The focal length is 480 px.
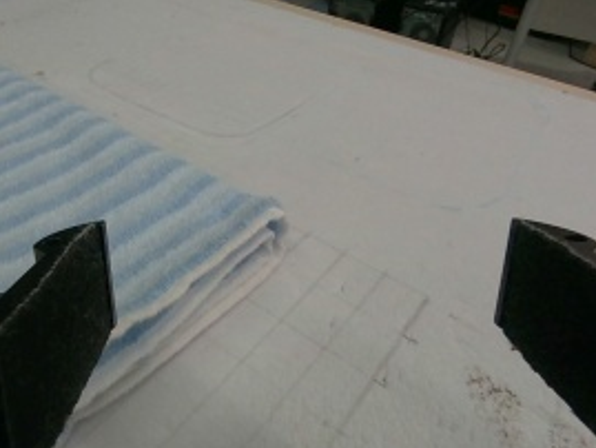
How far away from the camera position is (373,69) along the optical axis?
0.374m

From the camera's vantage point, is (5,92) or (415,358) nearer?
(415,358)

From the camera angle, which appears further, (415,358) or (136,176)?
(136,176)

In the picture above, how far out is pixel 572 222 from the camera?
25.0 cm

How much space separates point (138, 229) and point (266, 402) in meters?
0.081

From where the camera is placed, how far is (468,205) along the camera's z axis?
9.94 inches

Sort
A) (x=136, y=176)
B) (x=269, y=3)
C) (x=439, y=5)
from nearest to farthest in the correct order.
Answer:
(x=136, y=176) < (x=269, y=3) < (x=439, y=5)

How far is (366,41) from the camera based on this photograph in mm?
421

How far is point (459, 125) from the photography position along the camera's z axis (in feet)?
1.042

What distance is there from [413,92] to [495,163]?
92 millimetres

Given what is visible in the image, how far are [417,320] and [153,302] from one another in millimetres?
100

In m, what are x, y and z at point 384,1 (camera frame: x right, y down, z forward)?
(0.278, -0.728, 1.606)

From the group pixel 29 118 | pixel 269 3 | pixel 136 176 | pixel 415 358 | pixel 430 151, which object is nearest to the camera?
pixel 415 358

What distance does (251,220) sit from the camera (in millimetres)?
189

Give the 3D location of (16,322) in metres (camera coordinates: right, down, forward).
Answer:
(-0.040, 0.014, 0.065)

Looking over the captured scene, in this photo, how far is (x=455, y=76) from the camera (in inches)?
14.89

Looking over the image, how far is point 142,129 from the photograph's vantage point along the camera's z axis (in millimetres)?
276

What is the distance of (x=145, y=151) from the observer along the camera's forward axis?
0.217m

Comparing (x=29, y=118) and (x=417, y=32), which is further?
(x=417, y=32)

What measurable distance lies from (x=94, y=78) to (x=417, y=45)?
0.269 metres

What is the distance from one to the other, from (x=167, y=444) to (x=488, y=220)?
18.1cm

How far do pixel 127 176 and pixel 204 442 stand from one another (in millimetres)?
117

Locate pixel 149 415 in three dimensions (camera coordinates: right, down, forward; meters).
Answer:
(-0.047, 0.061, 0.147)
